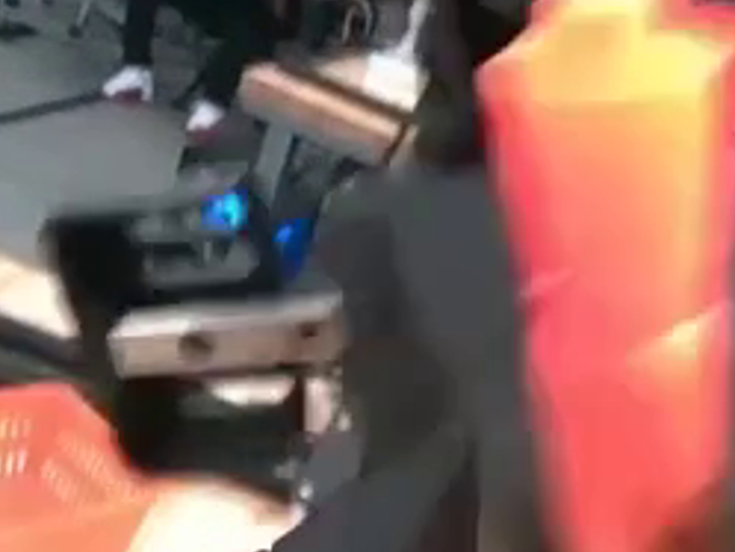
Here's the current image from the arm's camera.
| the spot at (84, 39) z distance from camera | 5.339 meters |
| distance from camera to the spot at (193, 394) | 0.194 meters |
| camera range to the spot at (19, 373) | 0.705 meters |
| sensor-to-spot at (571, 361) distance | 0.082 meters |
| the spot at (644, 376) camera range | 0.079 meters |
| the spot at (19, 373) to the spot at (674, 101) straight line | 0.687 meters |
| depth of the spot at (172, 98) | 4.767 meters |
